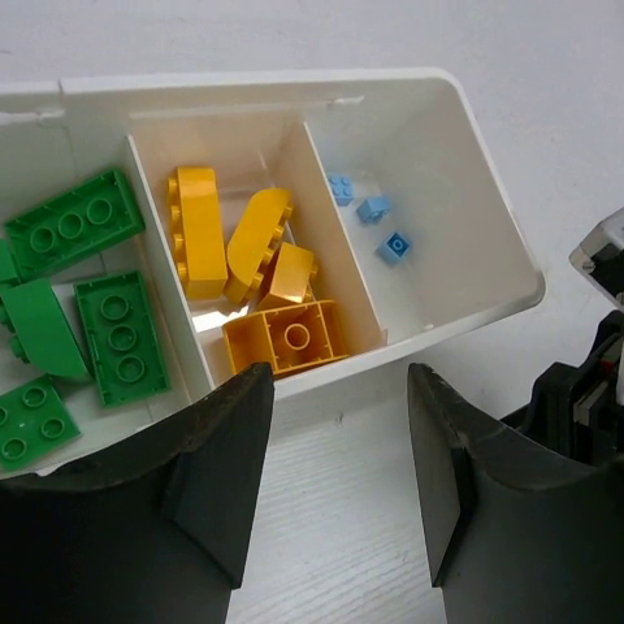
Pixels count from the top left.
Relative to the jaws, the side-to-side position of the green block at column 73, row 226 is 13.6 centimetres left.
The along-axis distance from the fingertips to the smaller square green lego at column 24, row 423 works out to 2.1 centimetres.
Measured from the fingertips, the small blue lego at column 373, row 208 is 20.0 centimetres away.
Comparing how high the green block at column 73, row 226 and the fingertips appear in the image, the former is higher.
